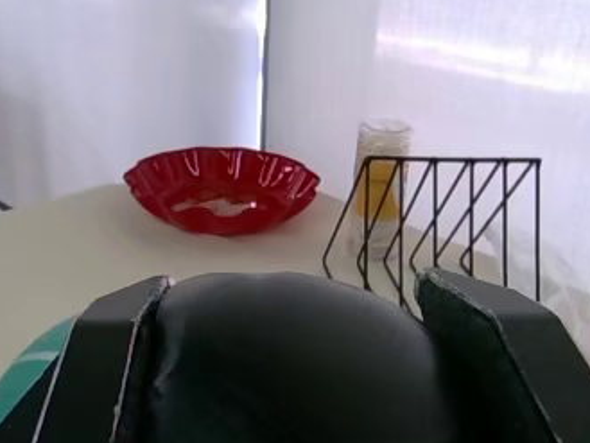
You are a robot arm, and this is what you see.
Ranking point x=542, y=110 and the black handle at pixel x=273, y=420 by distance from the camera, which comes out farther?
A: point x=542, y=110
B: the black handle at pixel x=273, y=420
Answer:
A: point x=542, y=110
How much farther away does point x=312, y=24 sit than point x=305, y=422?
A: 996 millimetres
B: 1707 millimetres
C: 2926 millimetres
D: 5016 millimetres
Answer:
A: 996 millimetres
Depth of point x=526, y=101 from the viewer?
A: 1633 millimetres
B: 866 millimetres
Answer:
B: 866 millimetres
How much is the distance from point x=70, y=339 to the black handle at pixel x=273, y=420?
Answer:
23 millimetres
Which sits closer to the camera, point x=228, y=212 or point x=70, y=339, in this frame?
A: point x=70, y=339
B: point x=228, y=212
Answer:
A: point x=70, y=339
What depth would a depth sensor at the camera report for point x=585, y=113?
A: 821 millimetres
B: 192 millimetres
C: 397 millimetres
D: 93 millimetres
Answer:
A: 821 millimetres
